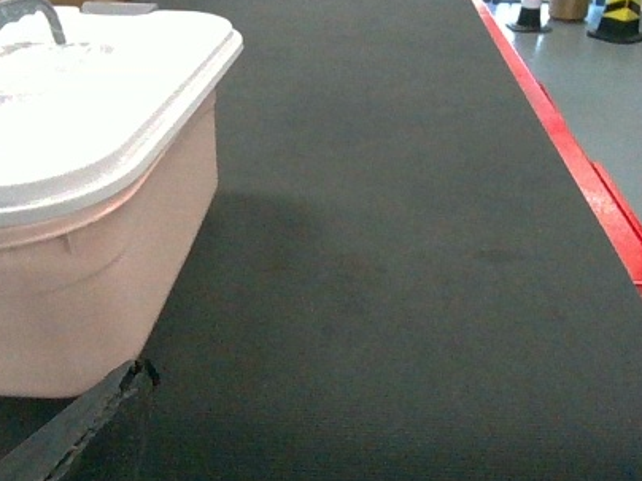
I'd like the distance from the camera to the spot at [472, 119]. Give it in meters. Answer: Maybe 0.791 m.
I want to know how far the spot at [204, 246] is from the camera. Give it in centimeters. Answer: 54.3 cm.
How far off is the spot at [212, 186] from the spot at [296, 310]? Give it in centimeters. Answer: My estimate is 16.6 cm.
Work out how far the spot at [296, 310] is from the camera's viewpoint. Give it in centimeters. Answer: It's 46.8 cm away.
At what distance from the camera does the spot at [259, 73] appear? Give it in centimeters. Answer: The camera is 94.9 cm from the spot at [259, 73].
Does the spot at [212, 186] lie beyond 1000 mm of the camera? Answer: No
